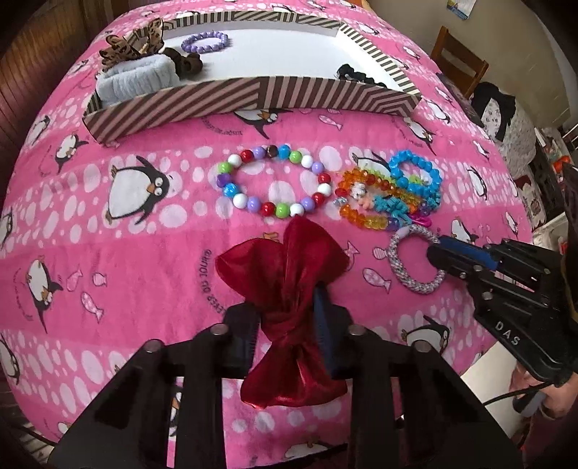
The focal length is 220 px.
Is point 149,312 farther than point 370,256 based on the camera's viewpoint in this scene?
No

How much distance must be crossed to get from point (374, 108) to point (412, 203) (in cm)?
11.0

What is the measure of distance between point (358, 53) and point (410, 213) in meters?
0.27

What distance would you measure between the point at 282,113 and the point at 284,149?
0.05 metres

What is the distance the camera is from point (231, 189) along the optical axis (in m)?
0.13

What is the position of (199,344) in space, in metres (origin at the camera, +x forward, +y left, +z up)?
(0.067, 0.030, -0.037)

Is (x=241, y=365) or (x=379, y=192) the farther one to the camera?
(x=379, y=192)

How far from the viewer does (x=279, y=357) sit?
0.10m

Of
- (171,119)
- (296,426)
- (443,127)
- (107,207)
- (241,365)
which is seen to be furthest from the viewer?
(443,127)

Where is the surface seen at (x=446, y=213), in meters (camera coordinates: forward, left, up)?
(0.177, -0.158, 0.023)

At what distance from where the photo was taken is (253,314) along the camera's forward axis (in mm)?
89

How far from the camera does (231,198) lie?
0.14m

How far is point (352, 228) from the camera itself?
5.85 inches

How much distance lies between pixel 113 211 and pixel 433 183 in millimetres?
263

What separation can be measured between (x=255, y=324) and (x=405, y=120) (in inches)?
10.39

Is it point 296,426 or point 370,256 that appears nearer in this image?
point 296,426

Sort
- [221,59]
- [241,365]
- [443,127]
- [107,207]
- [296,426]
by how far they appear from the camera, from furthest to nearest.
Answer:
[443,127]
[221,59]
[107,207]
[296,426]
[241,365]

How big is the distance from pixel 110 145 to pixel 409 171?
0.894 feet

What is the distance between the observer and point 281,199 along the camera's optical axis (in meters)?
0.15

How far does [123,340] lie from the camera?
0.319 ft

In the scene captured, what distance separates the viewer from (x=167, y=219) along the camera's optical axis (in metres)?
0.13

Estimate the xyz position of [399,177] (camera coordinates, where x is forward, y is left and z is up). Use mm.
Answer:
(164, -94, 49)

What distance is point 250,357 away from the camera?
0.07 metres
